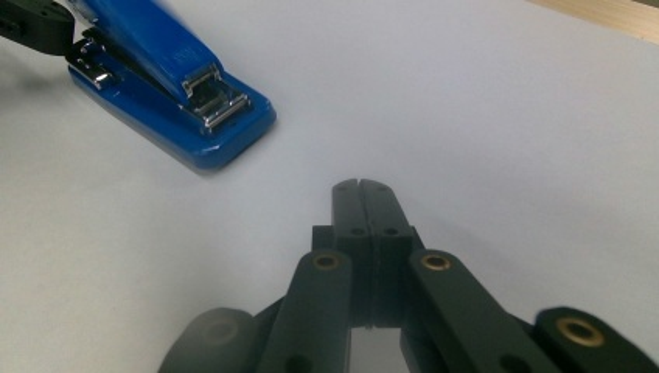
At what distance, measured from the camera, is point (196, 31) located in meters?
0.23

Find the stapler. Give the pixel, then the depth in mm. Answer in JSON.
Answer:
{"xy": [167, 86], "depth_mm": 154}

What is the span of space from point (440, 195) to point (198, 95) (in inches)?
4.70

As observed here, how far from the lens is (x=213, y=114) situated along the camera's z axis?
0.515 ft

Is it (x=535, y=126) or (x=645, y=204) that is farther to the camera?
(x=535, y=126)

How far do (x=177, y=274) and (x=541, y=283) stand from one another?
0.14 metres

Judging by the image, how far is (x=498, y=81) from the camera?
0.631 feet

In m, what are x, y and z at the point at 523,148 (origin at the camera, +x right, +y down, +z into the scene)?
(0.094, -0.018, 0.163)

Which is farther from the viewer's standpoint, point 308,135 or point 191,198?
point 308,135

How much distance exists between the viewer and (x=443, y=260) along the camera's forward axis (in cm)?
7.0

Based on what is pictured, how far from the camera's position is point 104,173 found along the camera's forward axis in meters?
0.16

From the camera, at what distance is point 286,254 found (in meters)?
0.13

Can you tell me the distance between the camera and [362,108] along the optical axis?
182mm

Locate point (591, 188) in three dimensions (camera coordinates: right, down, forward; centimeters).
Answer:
(11.7, 0.1, 14.9)

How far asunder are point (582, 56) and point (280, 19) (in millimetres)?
195

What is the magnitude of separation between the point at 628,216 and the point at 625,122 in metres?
0.06

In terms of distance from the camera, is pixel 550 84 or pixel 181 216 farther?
pixel 550 84

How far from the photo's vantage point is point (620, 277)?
126 millimetres
